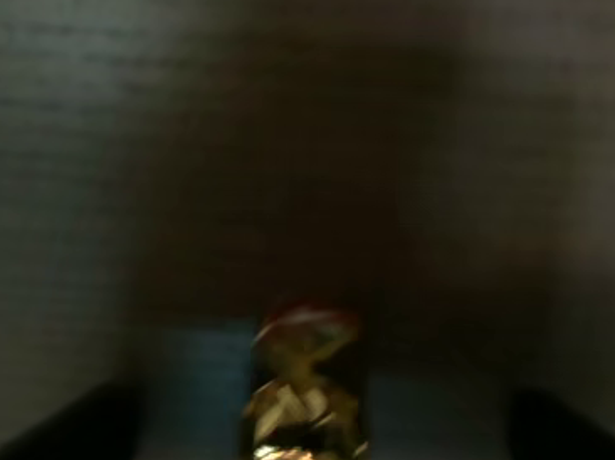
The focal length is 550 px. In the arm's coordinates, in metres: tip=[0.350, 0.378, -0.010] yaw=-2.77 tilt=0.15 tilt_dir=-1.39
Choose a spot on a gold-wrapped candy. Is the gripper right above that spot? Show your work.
Gold-wrapped candy: at (306, 408)
Spot straight below the gripper: (329, 387)
Offset right in the picture ≈ -0.004 m
Offset up in the picture ≈ 0.006 m (measured in the arm's xy plane; from this camera angle, the point appears below the landing spot)
Picture right, in the arm's axes = (cos(yaw), sin(yaw)) = (cos(-2.77), sin(-2.77)) = (-0.932, -0.363)
Picture up, in the arm's axes = (-sin(yaw), cos(yaw)) = (0.363, -0.932)
Move = offset right * picture right + offset up * picture up = -0.004 * (-0.932, -0.363) + 0.006 * (0.363, -0.932) = (0.006, -0.004) m
Goal = tip + move = (0.350, 0.378) + (0.006, -0.004) = (0.356, 0.374) m
Distance to move = sqrt(0.006^2 + (-0.004)^2) = 0.007 m
Lined up (within 0.02 m)? 0.007 < 0.02, so yes
